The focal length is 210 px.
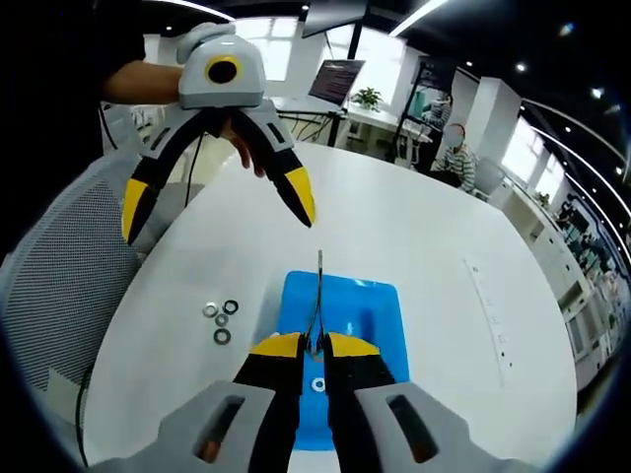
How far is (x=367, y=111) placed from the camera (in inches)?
87.06

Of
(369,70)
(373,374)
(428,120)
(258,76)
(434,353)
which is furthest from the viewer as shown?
(369,70)

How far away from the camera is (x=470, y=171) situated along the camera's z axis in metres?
1.547

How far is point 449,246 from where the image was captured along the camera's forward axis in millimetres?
395

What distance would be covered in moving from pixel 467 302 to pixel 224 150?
2833 millimetres

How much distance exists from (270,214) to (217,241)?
107 millimetres

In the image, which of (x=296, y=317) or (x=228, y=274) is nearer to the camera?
(x=296, y=317)

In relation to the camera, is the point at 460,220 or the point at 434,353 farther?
the point at 460,220

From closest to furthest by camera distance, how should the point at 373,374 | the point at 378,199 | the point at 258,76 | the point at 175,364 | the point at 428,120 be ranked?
the point at 373,374, the point at 258,76, the point at 175,364, the point at 378,199, the point at 428,120

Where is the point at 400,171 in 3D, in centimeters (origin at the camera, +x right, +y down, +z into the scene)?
(29.5, -24.5, 66.6)

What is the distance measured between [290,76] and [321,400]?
4501 mm

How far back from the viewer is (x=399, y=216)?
0.438 meters

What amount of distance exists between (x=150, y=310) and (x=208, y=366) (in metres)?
0.101

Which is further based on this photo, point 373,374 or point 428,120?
point 428,120

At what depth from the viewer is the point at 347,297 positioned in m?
0.231

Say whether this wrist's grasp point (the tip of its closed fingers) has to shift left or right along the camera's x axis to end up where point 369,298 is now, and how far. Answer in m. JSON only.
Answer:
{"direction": "right", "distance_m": 0.057}

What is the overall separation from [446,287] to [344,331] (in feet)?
0.694

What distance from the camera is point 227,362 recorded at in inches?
6.76

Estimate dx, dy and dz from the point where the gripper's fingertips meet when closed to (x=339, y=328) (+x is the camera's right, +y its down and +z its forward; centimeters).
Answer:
(2.2, 3.9, 10.0)

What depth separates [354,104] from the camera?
2.545m

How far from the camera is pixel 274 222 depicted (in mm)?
340

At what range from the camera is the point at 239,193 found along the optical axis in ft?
1.247

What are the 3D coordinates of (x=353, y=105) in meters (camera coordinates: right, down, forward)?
(0.515, -1.914, 2.469)

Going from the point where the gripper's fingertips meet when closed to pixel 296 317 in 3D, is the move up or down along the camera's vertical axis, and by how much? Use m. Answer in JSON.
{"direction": "down", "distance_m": 0.025}

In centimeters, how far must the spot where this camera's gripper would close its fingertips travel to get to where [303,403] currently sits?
10.0

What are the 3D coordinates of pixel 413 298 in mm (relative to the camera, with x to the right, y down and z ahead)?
(144, 84, 279)

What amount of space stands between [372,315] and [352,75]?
81.4 centimetres
